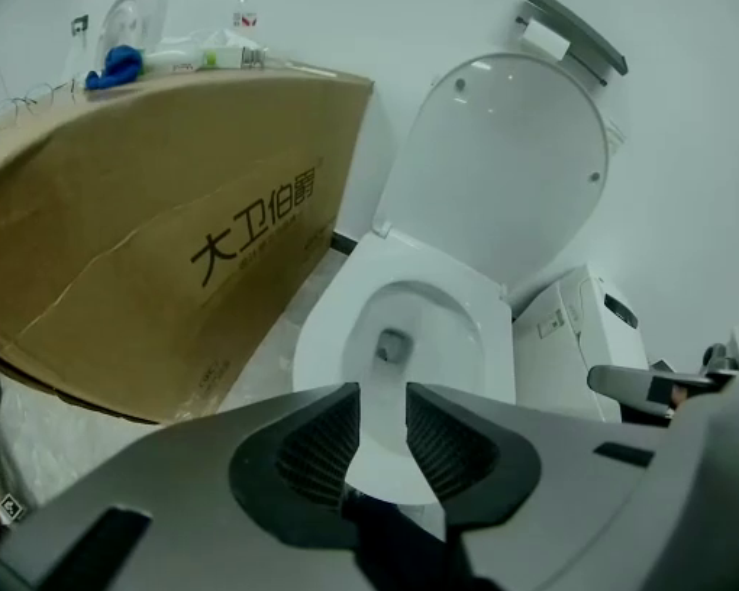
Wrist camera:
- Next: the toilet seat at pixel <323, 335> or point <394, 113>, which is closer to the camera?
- the toilet seat at pixel <323, 335>
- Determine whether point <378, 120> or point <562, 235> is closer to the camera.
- point <562, 235>
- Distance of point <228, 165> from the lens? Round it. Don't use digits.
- nine inches
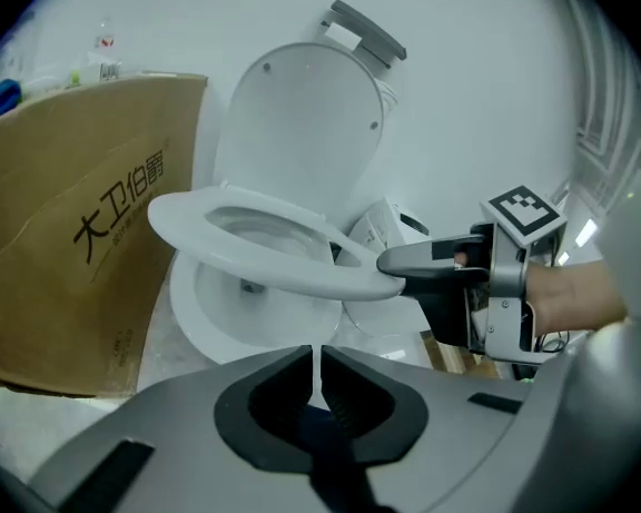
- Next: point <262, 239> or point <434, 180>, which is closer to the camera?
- point <262, 239>
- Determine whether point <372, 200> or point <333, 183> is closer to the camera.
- point <333, 183>
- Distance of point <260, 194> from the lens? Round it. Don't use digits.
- seventeen inches
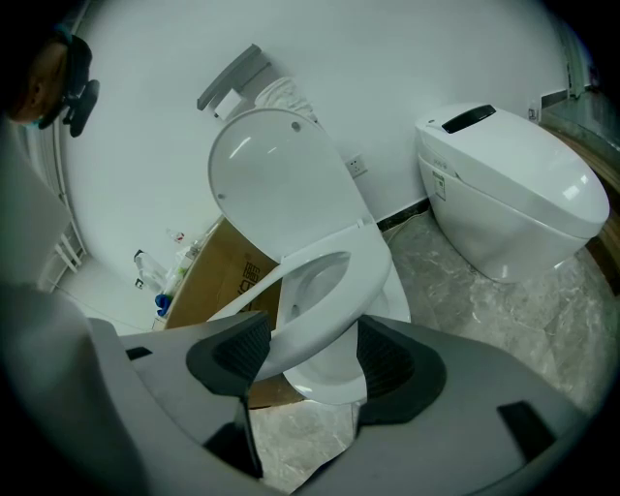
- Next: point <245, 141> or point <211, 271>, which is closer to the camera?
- point <245, 141>
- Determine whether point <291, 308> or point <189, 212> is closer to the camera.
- point <291, 308>
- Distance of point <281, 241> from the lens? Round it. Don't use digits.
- eighteen inches
